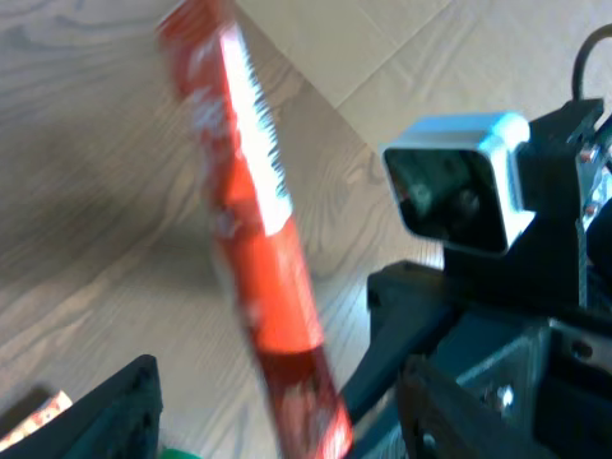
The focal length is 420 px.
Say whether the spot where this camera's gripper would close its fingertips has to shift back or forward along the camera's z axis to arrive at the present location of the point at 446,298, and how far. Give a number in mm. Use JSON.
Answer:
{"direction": "forward", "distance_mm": 63}

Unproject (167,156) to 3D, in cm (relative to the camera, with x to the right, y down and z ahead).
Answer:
(-17.5, -9.3, 51.2)

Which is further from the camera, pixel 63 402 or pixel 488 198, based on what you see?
pixel 63 402

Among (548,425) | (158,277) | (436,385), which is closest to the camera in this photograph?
(436,385)

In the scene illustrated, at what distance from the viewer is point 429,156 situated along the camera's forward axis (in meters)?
0.142

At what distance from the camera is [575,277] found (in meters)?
0.148

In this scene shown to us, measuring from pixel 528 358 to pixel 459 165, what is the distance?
0.064m

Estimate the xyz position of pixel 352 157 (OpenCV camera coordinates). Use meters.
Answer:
(0.091, -0.144, 0.833)

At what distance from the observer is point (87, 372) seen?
0.343 meters

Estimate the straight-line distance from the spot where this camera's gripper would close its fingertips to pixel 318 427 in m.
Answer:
0.015

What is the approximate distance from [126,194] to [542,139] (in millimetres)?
419

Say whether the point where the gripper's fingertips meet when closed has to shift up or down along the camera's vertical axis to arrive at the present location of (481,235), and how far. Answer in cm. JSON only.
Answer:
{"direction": "up", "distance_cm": 3.2}

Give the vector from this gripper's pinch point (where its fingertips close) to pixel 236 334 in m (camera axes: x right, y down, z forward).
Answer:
(-0.072, 0.085, 0.369)

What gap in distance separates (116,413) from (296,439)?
4.1 cm

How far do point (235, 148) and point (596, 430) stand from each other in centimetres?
15.1

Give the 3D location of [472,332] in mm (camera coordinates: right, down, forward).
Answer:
(54, 34, 139)

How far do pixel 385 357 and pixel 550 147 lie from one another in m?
0.083

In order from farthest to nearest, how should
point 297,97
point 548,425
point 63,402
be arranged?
point 297,97 > point 63,402 > point 548,425

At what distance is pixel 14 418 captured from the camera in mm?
296

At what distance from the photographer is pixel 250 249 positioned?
7.2 cm

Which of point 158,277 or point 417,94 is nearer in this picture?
point 158,277

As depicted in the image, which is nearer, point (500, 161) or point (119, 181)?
point (500, 161)

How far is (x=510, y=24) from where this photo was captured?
726mm

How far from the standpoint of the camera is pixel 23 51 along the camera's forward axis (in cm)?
44.0

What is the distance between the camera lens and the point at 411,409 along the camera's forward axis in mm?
87

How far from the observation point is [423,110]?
848 millimetres

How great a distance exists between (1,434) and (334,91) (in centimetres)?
79.2
